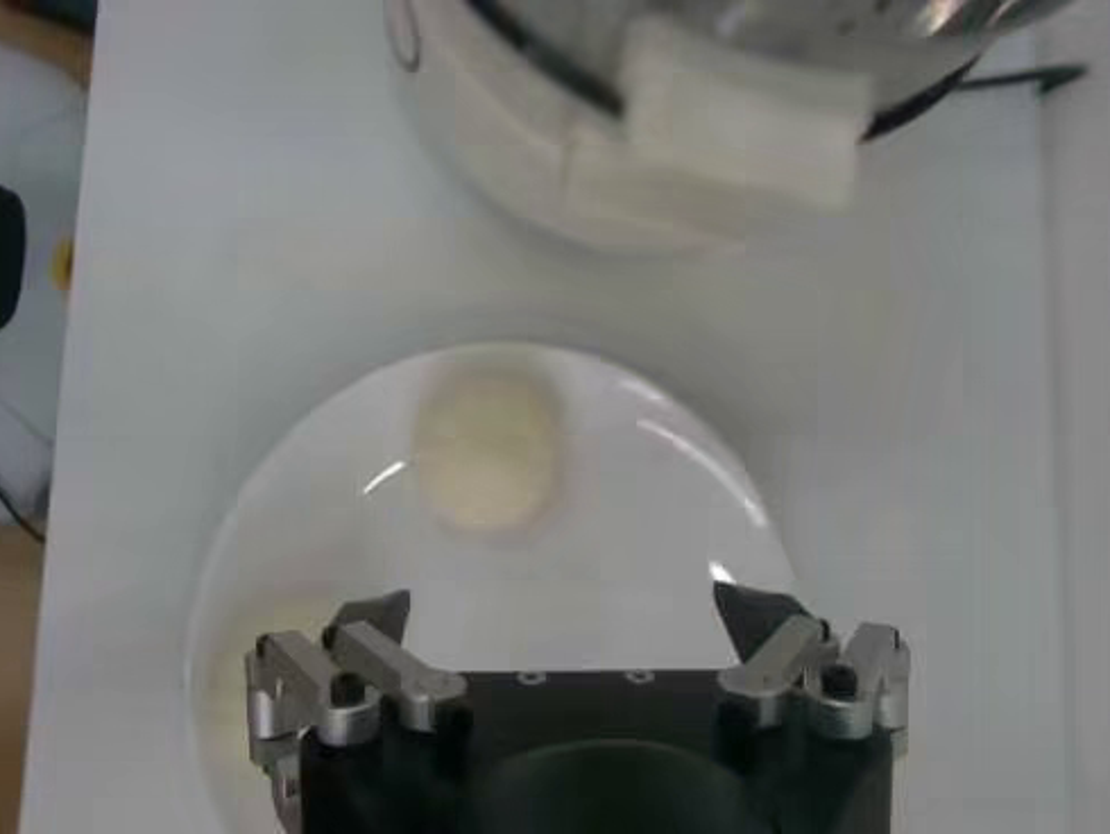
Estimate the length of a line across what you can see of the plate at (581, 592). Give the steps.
Real span ~ 28.7 cm
Opposite edges: (188, 648), (730, 453)
Span in the image = sqrt((730 - 188)**2 + (648 - 453)**2) = 576 px
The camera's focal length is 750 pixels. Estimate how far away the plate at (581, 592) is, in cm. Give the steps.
Depth = focal length * real span / span in the image = 750 * 28.7 / 576 = 37.4 cm
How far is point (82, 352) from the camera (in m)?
0.372
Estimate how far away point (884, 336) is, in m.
0.459
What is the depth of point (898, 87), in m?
0.238
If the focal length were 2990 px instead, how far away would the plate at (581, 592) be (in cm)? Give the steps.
Depth = focal length * real span / span in the image = 2990 * 28.7 / 576 = 149.0 cm
